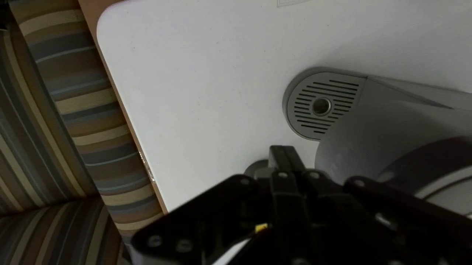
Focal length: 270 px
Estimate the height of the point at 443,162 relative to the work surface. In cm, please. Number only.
26.8
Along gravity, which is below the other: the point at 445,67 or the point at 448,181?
point at 445,67
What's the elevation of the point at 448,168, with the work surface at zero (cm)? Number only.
27.3
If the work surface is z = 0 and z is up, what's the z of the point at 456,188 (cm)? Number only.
28.0
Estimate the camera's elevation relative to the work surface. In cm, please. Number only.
41.5
